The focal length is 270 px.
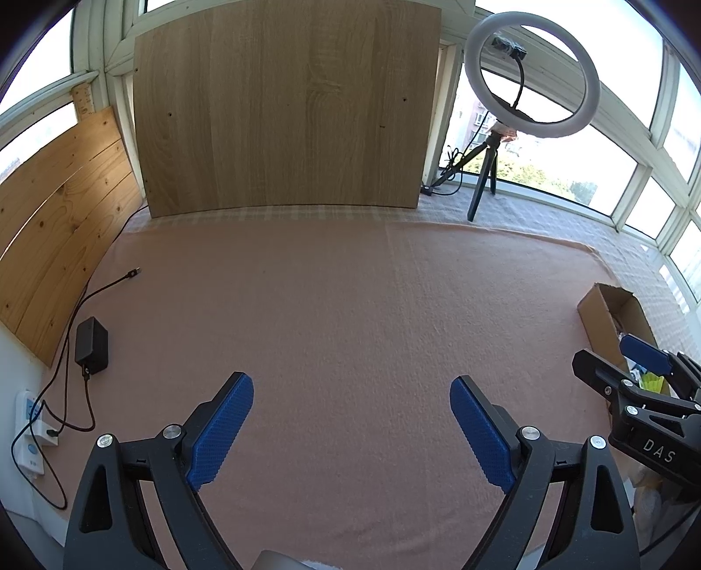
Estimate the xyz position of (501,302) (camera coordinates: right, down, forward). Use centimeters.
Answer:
(22.3, 0.8, 35.9)

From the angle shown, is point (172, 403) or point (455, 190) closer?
point (172, 403)

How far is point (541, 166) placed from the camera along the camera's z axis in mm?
580

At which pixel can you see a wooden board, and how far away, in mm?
[285,109], 345 mm

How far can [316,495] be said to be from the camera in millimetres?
197

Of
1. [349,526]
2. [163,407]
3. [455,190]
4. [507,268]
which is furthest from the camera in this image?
[455,190]

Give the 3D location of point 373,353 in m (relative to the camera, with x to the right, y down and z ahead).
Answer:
(0.025, 0.062, 0.297)

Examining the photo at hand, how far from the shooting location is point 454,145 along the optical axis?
486 mm

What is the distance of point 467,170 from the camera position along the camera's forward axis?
594 mm

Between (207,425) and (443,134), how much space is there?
0.580 metres

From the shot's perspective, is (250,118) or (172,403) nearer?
(172,403)

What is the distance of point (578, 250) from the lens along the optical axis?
0.492 meters

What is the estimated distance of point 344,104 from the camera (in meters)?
0.351

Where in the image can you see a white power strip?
(28, 459)

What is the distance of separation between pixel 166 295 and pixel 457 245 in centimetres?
46.2

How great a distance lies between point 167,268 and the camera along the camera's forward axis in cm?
35.1

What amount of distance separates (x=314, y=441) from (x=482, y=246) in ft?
1.336

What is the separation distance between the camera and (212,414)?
2.96 inches

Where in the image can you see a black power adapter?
(91, 346)

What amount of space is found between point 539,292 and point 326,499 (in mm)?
434
